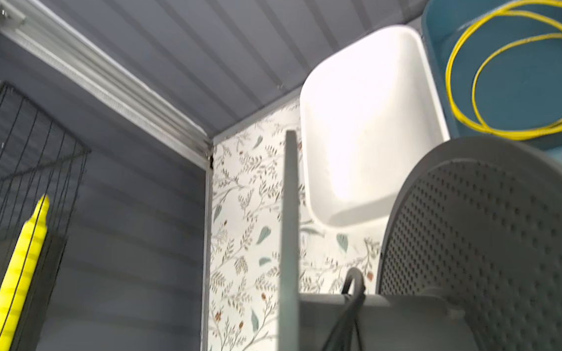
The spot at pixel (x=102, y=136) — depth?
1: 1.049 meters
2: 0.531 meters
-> 2
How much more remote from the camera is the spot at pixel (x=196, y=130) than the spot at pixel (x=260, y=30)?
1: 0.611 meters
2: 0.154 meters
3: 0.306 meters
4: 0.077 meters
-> 2
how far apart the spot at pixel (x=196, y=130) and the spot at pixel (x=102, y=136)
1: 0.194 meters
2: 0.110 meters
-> 1
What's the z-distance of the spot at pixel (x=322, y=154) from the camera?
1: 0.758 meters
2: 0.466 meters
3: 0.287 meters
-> 2
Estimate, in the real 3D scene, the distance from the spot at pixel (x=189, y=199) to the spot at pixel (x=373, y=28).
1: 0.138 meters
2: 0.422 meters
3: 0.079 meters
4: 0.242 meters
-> 2
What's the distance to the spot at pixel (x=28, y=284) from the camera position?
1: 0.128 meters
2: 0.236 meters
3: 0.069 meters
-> 2
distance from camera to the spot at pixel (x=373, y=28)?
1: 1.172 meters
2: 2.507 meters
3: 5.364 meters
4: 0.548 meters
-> 4
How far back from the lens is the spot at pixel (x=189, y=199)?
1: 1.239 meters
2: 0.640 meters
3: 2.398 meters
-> 2
